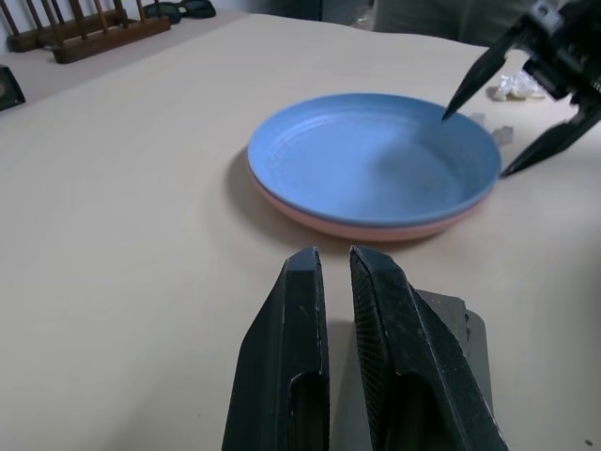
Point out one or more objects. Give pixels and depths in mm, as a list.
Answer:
- pink plate [344, 230]: 235 mm

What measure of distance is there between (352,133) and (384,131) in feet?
0.10

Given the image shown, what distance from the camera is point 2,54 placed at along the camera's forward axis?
56.8 centimetres

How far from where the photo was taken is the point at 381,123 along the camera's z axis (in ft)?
1.15

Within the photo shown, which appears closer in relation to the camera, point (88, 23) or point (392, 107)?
point (392, 107)

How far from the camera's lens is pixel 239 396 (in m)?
0.06

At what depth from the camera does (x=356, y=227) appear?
23.1cm

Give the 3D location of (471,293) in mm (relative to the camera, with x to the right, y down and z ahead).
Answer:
(104, 40, 222)

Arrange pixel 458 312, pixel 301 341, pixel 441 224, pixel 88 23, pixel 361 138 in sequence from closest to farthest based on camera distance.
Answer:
pixel 301 341 → pixel 458 312 → pixel 441 224 → pixel 361 138 → pixel 88 23

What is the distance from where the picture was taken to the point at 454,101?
29.2 centimetres

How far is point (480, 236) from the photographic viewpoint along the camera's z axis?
25.9cm

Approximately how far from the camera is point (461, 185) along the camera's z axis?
11.16 inches

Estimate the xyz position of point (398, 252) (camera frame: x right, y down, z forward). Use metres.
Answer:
(0.065, 0.017, 0.246)

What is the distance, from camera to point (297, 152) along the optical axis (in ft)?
1.06

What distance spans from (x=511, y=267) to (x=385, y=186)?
0.349 feet

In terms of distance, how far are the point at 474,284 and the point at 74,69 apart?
23.17 inches

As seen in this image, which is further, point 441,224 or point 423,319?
point 441,224

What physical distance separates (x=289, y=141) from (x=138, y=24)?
0.48 meters
